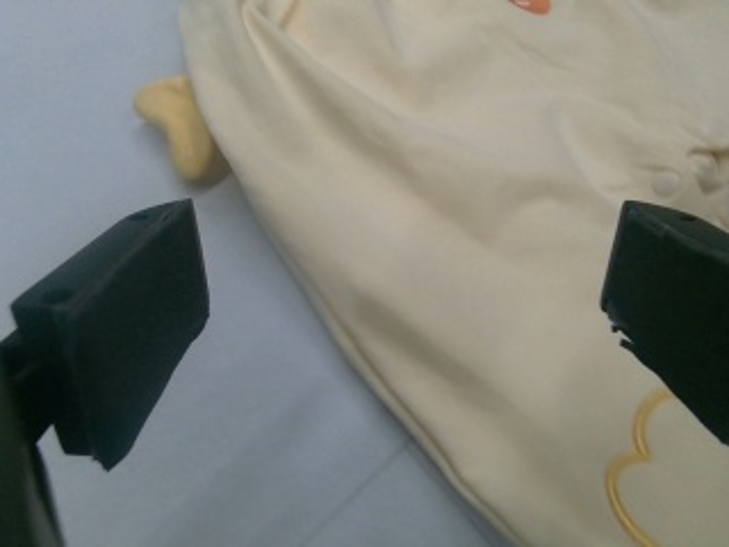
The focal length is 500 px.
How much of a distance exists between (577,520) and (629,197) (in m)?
0.117

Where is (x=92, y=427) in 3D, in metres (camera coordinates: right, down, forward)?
(-0.037, 0.021, 0.068)

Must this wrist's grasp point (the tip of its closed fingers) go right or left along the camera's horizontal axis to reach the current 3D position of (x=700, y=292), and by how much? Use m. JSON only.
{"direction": "right", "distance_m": 0.044}

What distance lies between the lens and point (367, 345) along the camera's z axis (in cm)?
16.8

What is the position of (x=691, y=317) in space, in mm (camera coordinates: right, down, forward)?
(51, 7, 75)

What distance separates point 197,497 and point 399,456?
6.3 cm

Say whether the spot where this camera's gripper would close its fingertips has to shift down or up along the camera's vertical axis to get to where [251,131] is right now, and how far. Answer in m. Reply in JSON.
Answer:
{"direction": "up", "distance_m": 0.052}

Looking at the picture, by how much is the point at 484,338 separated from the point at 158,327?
11.2 centimetres

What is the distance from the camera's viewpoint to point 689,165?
0.188 m

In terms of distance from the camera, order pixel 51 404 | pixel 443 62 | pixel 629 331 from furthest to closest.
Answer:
pixel 443 62
pixel 629 331
pixel 51 404

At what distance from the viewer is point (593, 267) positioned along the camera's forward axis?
0.176m

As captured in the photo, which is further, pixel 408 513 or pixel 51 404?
pixel 408 513

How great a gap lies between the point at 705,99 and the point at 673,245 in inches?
7.04

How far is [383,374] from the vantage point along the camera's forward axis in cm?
16.5

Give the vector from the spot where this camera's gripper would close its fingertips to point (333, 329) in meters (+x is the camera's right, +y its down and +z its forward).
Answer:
(-0.017, 0.024, 0.066)

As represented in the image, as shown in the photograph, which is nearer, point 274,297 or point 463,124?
point 274,297

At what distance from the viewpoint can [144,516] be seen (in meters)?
0.147

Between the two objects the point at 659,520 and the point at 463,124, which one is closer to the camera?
the point at 659,520

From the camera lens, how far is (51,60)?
227 millimetres

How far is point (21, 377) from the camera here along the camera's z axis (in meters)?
0.065

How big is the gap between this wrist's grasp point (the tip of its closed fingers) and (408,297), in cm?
6.8

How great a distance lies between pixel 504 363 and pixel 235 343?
91 mm

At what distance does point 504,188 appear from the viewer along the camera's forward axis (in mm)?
187

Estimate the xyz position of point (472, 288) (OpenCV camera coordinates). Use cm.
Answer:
(3.9, 0.5, 17.6)

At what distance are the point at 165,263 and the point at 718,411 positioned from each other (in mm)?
90

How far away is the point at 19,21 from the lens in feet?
0.778

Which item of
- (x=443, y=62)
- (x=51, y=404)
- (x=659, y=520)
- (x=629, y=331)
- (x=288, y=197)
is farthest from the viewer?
(x=443, y=62)
